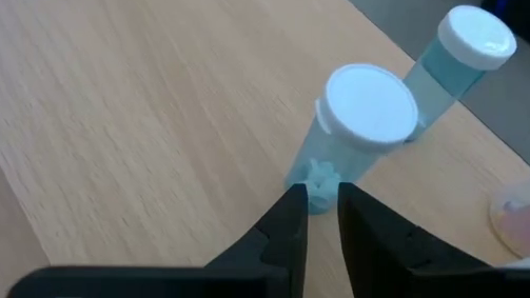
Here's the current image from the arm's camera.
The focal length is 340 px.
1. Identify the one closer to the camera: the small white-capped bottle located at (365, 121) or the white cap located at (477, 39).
the small white-capped bottle
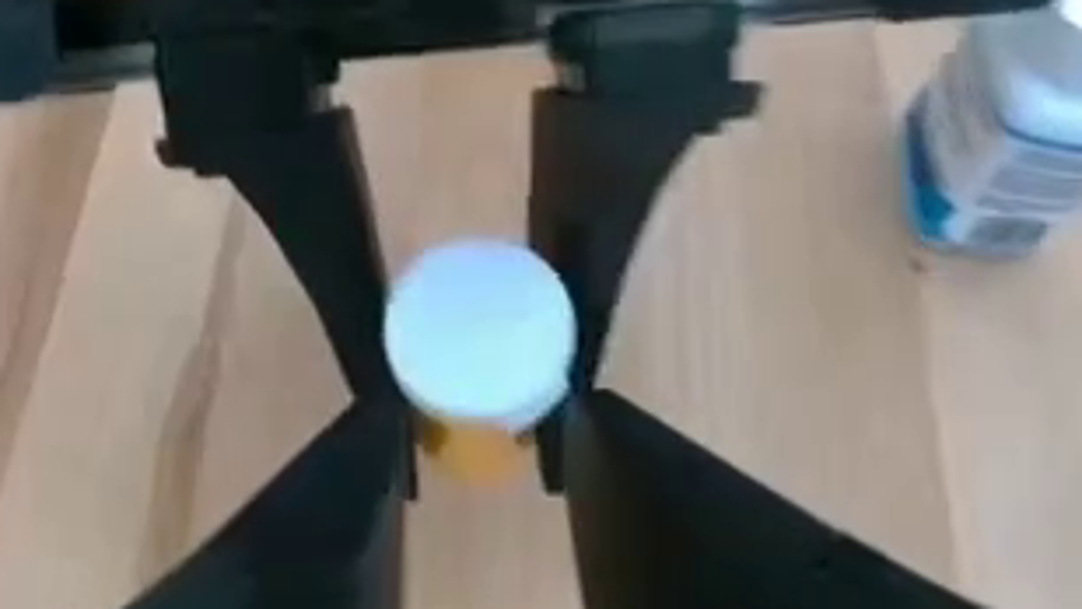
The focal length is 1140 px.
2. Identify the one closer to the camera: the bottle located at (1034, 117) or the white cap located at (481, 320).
the white cap
